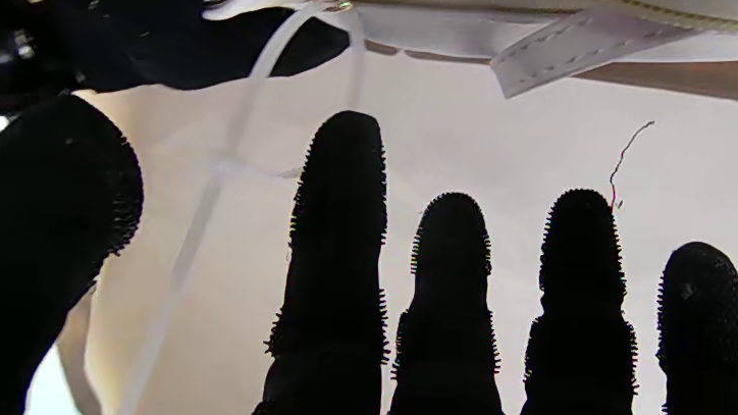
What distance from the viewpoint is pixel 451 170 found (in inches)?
21.61

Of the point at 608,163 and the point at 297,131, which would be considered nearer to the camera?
the point at 608,163

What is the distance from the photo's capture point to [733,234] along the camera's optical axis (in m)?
0.398

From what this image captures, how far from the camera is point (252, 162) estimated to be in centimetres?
74.7

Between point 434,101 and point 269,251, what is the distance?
33.0 centimetres

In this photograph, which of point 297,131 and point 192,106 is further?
point 192,106

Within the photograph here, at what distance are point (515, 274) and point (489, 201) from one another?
0.074 m

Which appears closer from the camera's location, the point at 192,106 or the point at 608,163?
the point at 608,163

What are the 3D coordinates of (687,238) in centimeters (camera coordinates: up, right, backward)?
(-2.6, 25.6, -42.0)

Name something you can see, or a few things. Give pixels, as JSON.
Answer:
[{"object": "thin clear plastic tie", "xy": [218, 175]}]

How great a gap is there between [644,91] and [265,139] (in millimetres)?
465

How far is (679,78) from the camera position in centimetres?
40.3

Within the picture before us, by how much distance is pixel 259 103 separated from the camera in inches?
28.44

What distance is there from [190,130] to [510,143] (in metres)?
0.505

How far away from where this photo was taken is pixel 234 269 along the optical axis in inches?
32.14

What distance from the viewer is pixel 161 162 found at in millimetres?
888

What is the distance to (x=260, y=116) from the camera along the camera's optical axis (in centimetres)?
72.5

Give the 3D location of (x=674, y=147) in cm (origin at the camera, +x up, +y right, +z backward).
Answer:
(4.7, 24.4, -41.4)
